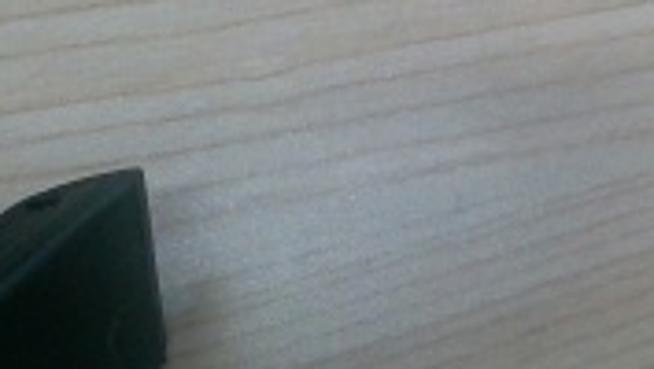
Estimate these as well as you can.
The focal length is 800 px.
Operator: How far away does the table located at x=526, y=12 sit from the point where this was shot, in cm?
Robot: roughly 11.6 centimeters
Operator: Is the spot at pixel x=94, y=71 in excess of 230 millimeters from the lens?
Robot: no
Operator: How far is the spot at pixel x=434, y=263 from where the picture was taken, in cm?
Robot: roughly 10.5 centimeters
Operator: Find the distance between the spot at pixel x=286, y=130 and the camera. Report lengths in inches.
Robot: roughly 4.6 inches
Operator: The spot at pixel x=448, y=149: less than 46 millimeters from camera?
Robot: no
